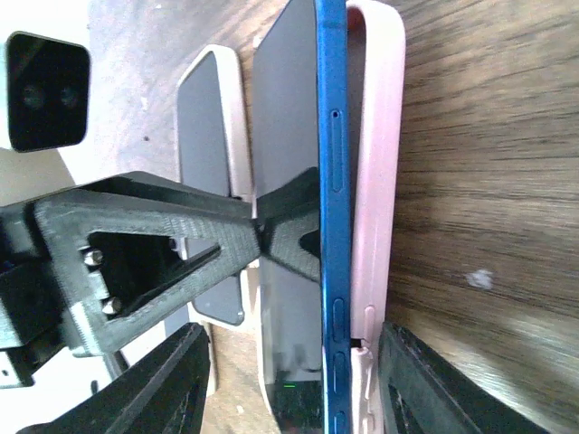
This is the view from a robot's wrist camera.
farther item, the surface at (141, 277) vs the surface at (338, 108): surface at (141, 277)
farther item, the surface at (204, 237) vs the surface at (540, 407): surface at (204, 237)
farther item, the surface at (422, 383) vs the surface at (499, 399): surface at (499, 399)
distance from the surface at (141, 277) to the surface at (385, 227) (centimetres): 12.6
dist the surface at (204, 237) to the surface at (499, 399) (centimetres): 10.4
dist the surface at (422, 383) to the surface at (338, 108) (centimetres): 6.3
